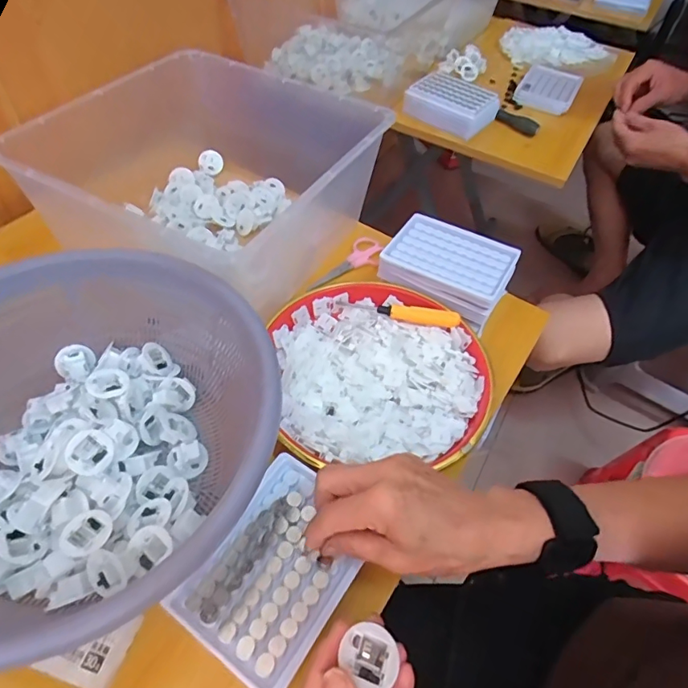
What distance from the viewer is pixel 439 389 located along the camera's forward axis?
18.04 inches

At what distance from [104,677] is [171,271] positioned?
0.954 ft

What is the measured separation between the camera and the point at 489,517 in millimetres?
309

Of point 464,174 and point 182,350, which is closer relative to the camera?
point 182,350

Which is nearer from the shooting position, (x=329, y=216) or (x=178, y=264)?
(x=178, y=264)

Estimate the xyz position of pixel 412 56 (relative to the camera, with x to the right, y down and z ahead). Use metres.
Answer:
(0.120, -0.504, 0.852)

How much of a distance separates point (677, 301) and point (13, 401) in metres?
0.879

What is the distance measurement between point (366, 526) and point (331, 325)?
0.816 feet

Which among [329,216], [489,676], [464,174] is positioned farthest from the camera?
[464,174]

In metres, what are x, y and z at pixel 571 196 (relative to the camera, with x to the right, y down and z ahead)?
(0.585, -0.379, 1.261)

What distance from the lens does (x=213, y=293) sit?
0.393m

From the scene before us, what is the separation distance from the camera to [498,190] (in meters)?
1.327

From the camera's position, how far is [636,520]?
0.315 m

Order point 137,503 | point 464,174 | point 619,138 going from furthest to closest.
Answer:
point 464,174 → point 619,138 → point 137,503

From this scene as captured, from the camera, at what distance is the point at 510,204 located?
1351 mm

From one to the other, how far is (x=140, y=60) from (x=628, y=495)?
35.40 inches

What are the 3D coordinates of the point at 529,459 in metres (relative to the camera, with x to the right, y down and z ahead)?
(0.361, 0.225, 0.971)

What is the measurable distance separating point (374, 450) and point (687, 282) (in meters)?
0.639

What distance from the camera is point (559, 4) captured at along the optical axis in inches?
44.42

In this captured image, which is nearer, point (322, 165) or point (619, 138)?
point (322, 165)

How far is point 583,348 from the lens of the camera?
75.7 centimetres

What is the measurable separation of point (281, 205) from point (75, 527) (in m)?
0.426

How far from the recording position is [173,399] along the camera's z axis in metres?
0.424
